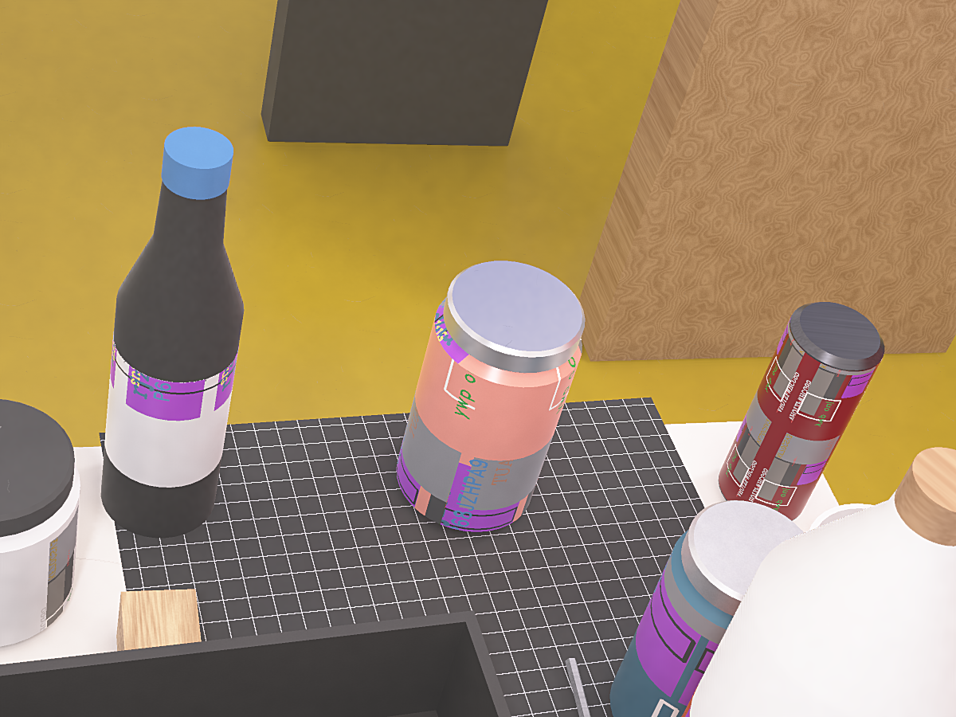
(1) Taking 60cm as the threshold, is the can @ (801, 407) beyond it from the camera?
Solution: Yes.
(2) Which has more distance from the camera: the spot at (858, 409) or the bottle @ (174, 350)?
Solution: The spot at (858, 409) sits farther back.
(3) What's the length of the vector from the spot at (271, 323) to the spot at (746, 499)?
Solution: ~139.0cm
